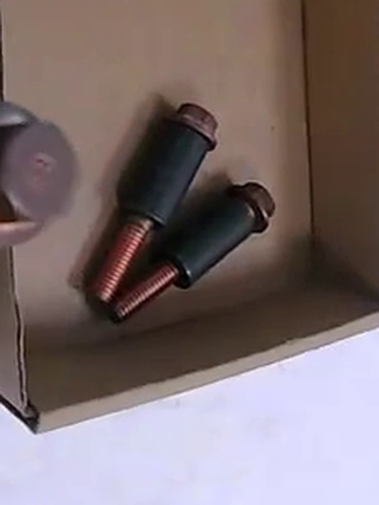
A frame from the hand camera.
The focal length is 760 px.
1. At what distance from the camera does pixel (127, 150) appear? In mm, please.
Pixel (127, 150) lies at roughly 253mm from the camera.
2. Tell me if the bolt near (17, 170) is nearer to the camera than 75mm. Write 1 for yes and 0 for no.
0
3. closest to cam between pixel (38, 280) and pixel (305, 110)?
Of pixel (38, 280) and pixel (305, 110), the shallower in depth is pixel (38, 280).
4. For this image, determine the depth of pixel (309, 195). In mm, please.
In this image, the depth of pixel (309, 195) is roughly 304mm.
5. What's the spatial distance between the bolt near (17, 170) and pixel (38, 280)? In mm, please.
Going straight from the bolt near (17, 170) to pixel (38, 280) covers 136mm.
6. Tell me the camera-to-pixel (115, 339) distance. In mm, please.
The camera sees pixel (115, 339) at a depth of 256mm.
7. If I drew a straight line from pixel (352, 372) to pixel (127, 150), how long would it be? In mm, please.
The estimated distance from pixel (127, 150) to pixel (352, 372) is 146mm.
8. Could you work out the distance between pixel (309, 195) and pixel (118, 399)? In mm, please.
The actual distance between pixel (309, 195) and pixel (118, 399) is close to 128mm.
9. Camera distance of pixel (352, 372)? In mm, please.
The camera sees pixel (352, 372) at a depth of 332mm.
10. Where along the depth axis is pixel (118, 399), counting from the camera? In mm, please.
From where the picture was taken, pixel (118, 399) is about 216mm away.
